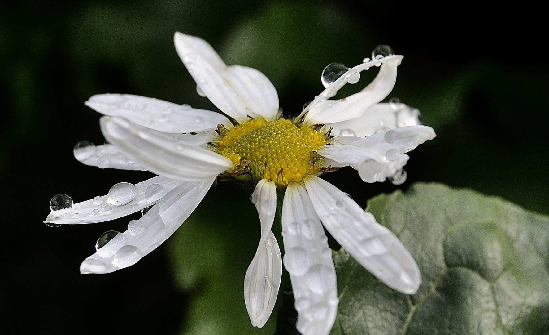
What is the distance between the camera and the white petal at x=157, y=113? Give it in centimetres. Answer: 11.3
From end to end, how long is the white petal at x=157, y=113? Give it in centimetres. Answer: 2.2
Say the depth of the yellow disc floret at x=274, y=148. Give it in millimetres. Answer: 108
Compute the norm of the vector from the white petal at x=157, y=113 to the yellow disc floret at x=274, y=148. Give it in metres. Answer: 0.019
